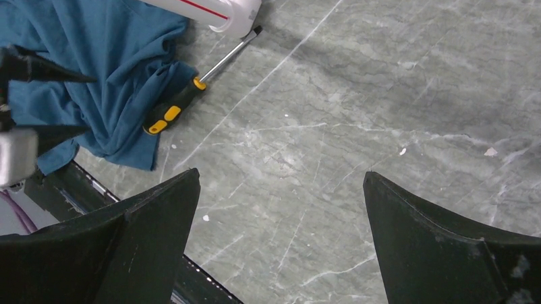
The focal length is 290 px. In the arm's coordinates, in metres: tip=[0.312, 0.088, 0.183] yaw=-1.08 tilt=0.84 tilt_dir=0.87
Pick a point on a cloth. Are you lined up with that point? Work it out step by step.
Cloth: pixel (106, 34)
Going straight down, the gripper lands at: (349, 142)
Offset right in the image ≈ -0.346 m
Offset up in the image ≈ 0.140 m
Image right, in the arm's axes = (cos(yaw), sin(yaw)) = (cos(-1.08), sin(-1.08)) = (0.471, -0.882)
Image up, in the arm's axes = (-sin(yaw), cos(yaw)) = (0.882, 0.471)
Move = offset right × image right + offset up × image up = -0.346 × (0.471, -0.882) + 0.140 × (0.882, 0.471) = (-0.039, 0.371) m
Target = tip + move = (0.312, 0.088) + (-0.039, 0.371) = (0.273, 0.459) m
Distance to move = √((-0.039)² + 0.371²) = 0.373 m
Lined up (within 0.02 m)? 0.373 ≥ 0.02, so no
